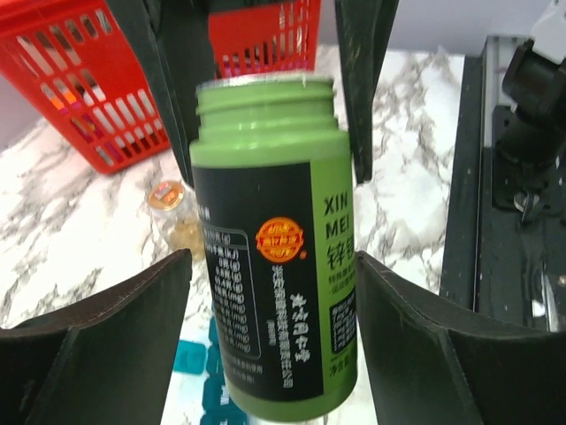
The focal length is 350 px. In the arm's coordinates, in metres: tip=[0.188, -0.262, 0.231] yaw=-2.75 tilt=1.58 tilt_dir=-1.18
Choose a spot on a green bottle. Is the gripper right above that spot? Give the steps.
Green bottle: pixel (270, 154)
Spot straight below the gripper: (270, 260)
Offset right in the picture ≈ 0.012 m
Offset up in the picture ≈ -0.015 m (measured in the arm's xy plane; from this camera angle, the point appears above the landing spot)
Picture right, in the arm's axes = (cos(yaw), sin(yaw)) = (cos(-2.75), sin(-2.75)) = (-0.924, -0.382)
Picture up, in the arm's axes = (-sin(yaw), cos(yaw)) = (0.382, -0.924)
Move = offset right * picture right + offset up * picture up = 0.012 * (-0.924, -0.382) + (-0.015) * (0.382, -0.924) = (-0.017, 0.009) m
New position = tip + move = (0.188, -0.262) + (-0.017, 0.009) = (0.171, -0.253) m
Length of the move = sqrt((-0.017)^2 + 0.009^2) = 0.019 m
Lined up (within 0.02 m)? 0.019 < 0.02, so yes
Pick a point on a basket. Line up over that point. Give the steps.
Basket: pixel (67, 57)
Spot straight below the gripper: (270, 260)
Offset right in the picture ≈ -0.233 m
Offset up in the picture ≈ 0.288 m
Picture right, in the arm's axes = (cos(yaw), sin(yaw)) = (cos(-2.75), sin(-2.75)) = (-0.924, -0.382)
Picture up, in the arm's axes = (-sin(yaw), cos(yaw)) = (0.382, -0.924)
Move = offset right * picture right + offset up * picture up = -0.233 * (-0.924, -0.382) + 0.288 * (0.382, -0.924) = (0.325, -0.177) m
New position = tip + move = (0.188, -0.262) + (0.325, -0.177) = (0.513, -0.439) m
Length of the move = sqrt(0.325^2 + (-0.177)^2) = 0.370 m
Lined up to begin with (within 0.02 m)? 0.370 >= 0.02, so no
